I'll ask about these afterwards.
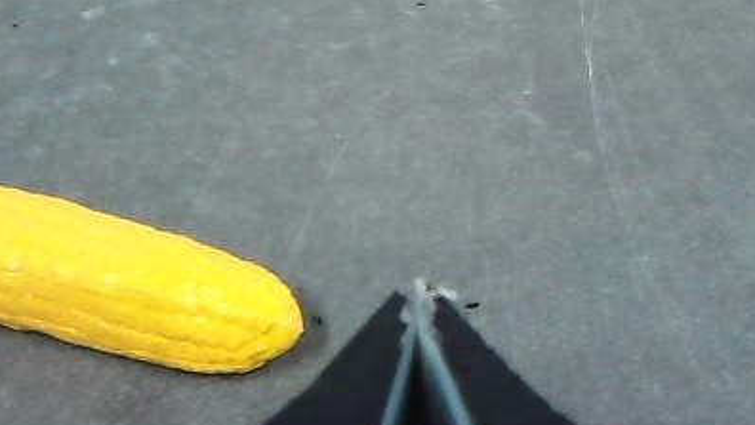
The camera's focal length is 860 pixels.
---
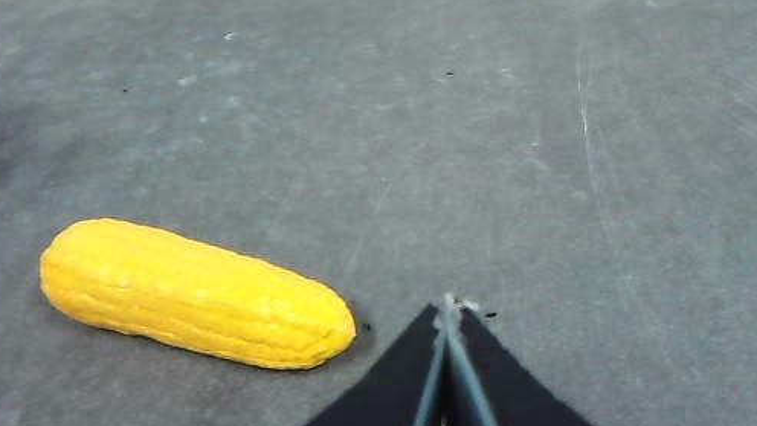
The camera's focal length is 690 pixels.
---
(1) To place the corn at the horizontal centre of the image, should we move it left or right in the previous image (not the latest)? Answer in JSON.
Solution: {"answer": "right"}
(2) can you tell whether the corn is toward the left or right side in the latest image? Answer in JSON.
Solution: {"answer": "left"}
